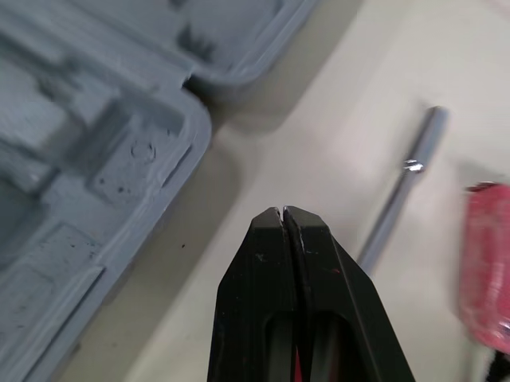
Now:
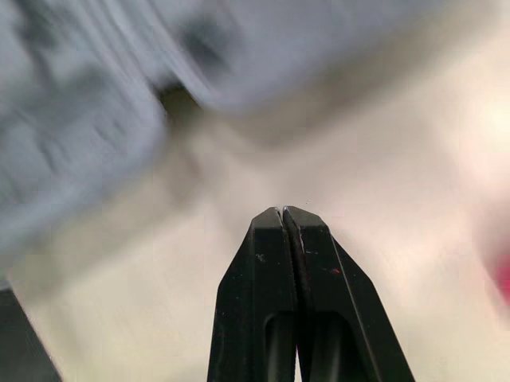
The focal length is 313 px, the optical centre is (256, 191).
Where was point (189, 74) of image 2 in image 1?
moved
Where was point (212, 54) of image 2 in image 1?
moved
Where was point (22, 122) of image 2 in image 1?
moved
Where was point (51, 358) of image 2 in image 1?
out of view
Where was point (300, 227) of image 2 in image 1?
on the gripper
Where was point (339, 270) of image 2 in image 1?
on the gripper
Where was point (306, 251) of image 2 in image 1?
on the gripper
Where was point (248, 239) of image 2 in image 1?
on the gripper
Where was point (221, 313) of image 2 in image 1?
on the gripper
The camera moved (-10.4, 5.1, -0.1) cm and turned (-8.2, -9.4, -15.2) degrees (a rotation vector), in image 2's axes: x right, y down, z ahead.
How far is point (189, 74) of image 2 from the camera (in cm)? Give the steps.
In image 1: it moved, so can't triangulate
Depth ~ 8.7 cm
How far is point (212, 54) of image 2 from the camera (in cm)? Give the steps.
In image 1: it moved, so can't triangulate
Depth ~ 9.3 cm
